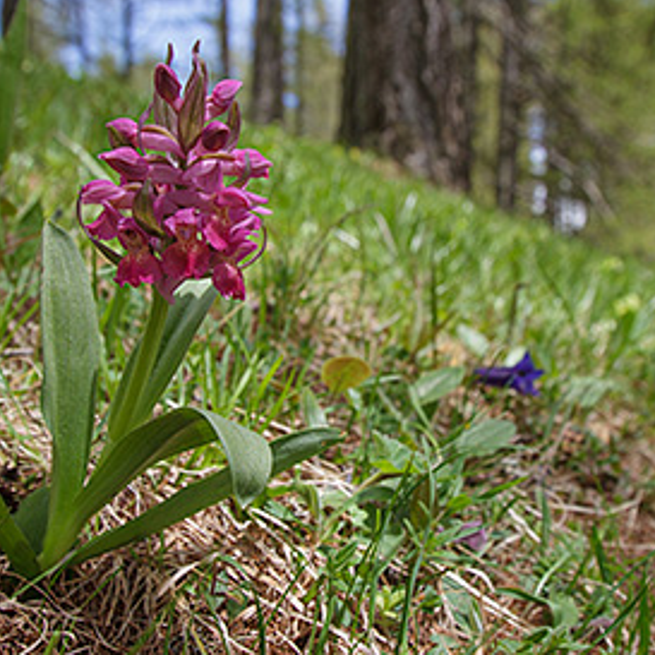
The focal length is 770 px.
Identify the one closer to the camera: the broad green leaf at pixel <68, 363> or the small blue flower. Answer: broad green leaf
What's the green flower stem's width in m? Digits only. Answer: 0.005
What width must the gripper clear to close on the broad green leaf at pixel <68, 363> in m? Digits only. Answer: 0.013
